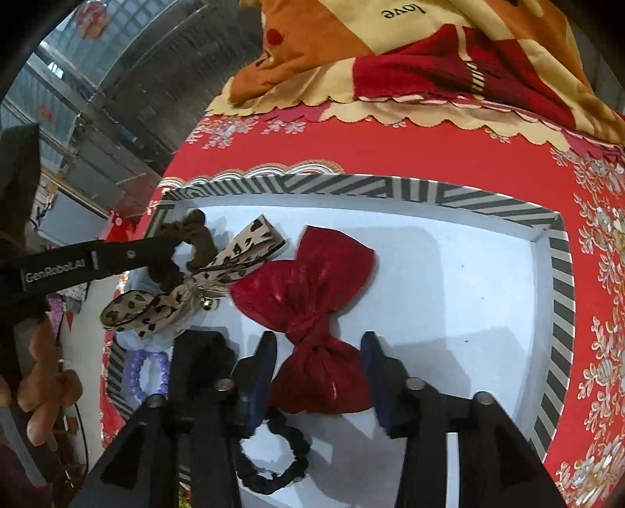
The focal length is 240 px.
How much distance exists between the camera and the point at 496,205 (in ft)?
0.334

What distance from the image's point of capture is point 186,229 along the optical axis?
16.9cm

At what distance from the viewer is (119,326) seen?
128 mm

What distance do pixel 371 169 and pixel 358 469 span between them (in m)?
0.209

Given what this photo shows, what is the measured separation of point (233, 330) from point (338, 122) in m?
0.211

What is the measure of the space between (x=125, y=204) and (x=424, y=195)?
210.0 centimetres

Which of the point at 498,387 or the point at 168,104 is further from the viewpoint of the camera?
the point at 168,104

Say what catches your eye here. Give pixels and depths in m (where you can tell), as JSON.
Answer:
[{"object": "striped-rim tray", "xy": [562, 281]}, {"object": "red bow", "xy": [312, 289], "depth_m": 0.131}]

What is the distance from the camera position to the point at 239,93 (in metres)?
0.265

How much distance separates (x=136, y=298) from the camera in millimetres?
133

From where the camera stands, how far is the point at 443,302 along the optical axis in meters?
0.123

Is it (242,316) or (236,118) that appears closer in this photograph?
(242,316)

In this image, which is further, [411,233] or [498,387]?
[411,233]

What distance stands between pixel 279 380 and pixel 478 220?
14.9 cm

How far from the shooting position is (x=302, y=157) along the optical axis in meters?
0.201

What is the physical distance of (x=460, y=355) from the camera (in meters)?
0.111

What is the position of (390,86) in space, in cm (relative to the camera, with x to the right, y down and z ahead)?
(7.7, -19.7, 18.2)

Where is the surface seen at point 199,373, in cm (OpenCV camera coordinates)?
(-7.7, 6.4, 13.8)
